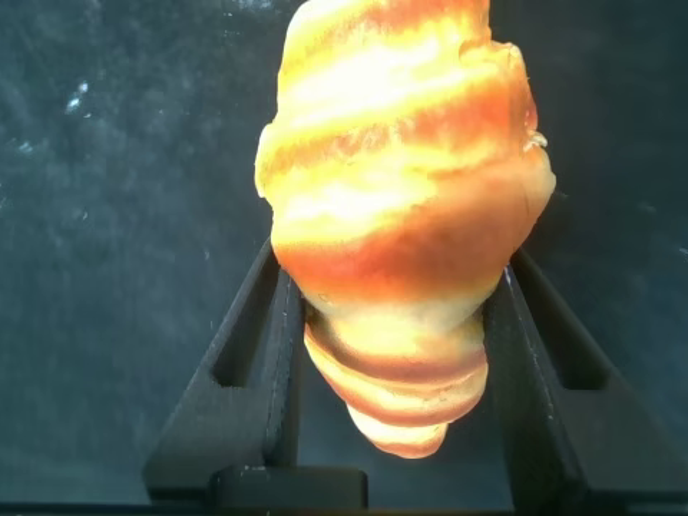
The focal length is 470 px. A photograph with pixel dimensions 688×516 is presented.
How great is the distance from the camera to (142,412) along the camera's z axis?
20.1 cm

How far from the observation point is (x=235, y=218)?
0.520 ft

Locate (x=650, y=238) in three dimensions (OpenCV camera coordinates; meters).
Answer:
(0.104, -0.007, 0.155)

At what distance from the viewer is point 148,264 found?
16.8 cm

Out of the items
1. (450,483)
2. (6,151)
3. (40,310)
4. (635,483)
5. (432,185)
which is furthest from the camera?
(450,483)

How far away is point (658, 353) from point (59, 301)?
0.23 m

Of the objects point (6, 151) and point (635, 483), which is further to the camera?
point (6, 151)

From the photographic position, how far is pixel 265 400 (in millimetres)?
77

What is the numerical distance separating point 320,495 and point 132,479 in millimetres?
200

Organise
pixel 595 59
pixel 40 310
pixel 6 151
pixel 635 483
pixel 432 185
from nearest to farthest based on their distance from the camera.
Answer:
pixel 635 483, pixel 432 185, pixel 595 59, pixel 6 151, pixel 40 310

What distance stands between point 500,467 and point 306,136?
0.18 m

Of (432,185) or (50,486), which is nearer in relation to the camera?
(432,185)

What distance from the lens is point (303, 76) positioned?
9.8cm

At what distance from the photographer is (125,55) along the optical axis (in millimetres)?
137

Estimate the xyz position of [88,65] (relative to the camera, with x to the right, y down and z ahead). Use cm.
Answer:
(-7.5, -5.7, 13.8)

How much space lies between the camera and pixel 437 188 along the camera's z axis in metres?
0.09

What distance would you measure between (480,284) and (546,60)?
7.8 cm

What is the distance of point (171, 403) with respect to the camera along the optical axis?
198 mm

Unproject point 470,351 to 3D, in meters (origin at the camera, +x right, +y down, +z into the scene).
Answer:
(0.030, 0.022, 0.108)

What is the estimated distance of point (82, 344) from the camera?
18.5cm

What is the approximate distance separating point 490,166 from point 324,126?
0.109 ft

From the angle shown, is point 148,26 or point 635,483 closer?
point 635,483

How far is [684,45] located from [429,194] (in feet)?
0.34
